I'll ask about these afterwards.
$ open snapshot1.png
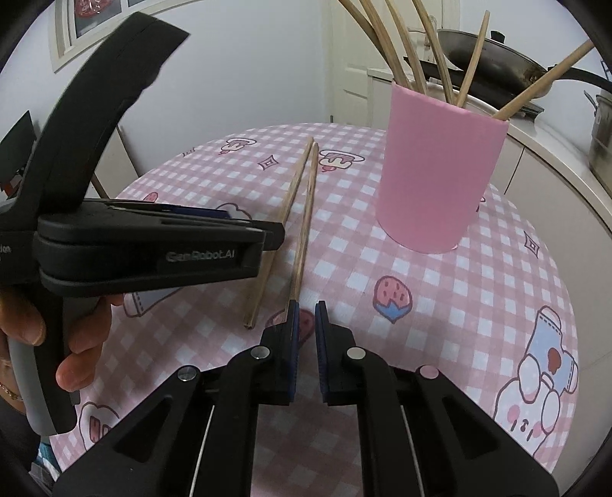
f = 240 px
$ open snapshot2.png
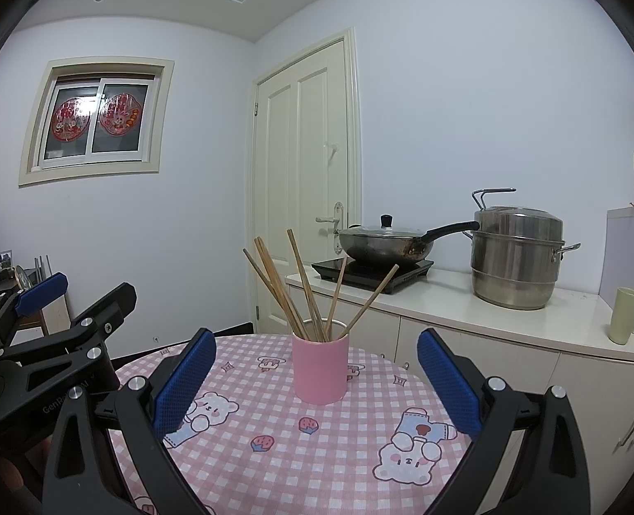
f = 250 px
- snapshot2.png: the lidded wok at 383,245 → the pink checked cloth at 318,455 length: 56.1 cm
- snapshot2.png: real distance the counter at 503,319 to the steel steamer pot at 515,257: 14.5 cm
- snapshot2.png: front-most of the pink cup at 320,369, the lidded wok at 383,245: the pink cup
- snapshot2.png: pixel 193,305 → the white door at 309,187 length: 110.5 cm
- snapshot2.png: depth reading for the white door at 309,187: 135.3 cm
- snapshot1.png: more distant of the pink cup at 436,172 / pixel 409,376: the pink cup at 436,172
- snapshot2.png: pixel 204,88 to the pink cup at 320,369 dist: 191.9 cm
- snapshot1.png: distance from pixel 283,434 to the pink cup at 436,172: 16.2 cm
